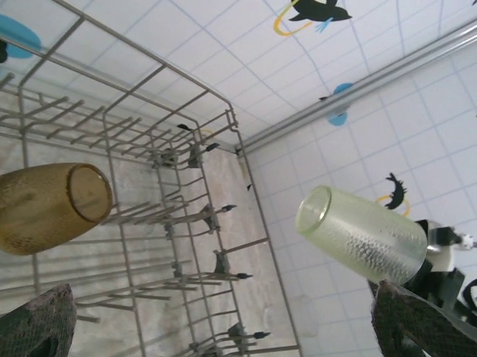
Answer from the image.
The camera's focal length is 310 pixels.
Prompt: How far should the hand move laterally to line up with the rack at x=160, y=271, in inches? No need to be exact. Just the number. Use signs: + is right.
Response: -4

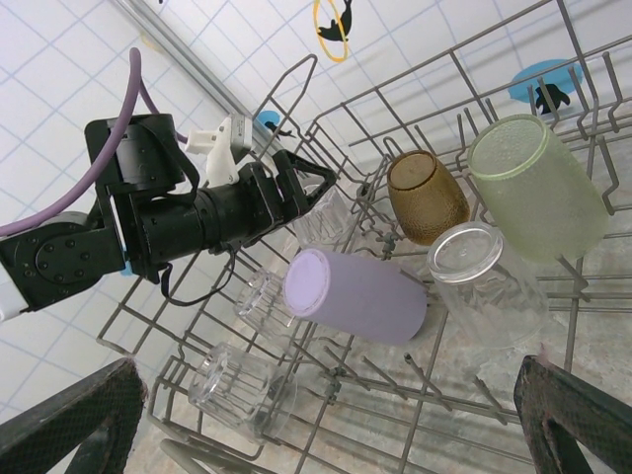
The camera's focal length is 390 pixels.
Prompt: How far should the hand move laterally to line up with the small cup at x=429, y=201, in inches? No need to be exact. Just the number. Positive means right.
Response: 4

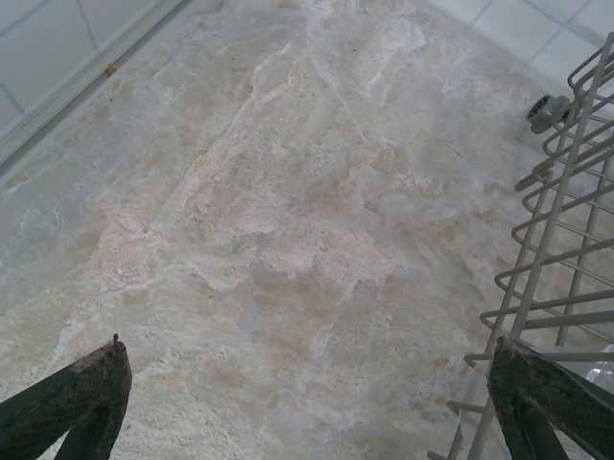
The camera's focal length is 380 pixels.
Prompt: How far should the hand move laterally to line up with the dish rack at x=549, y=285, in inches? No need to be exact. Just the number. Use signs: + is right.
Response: 8

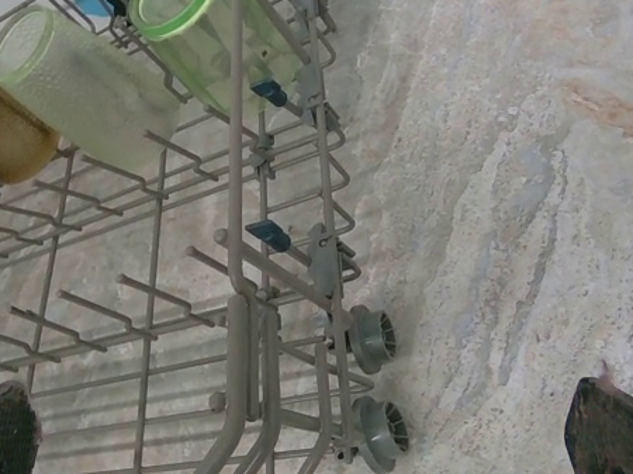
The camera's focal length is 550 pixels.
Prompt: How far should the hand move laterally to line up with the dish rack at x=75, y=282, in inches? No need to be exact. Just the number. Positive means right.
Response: -7

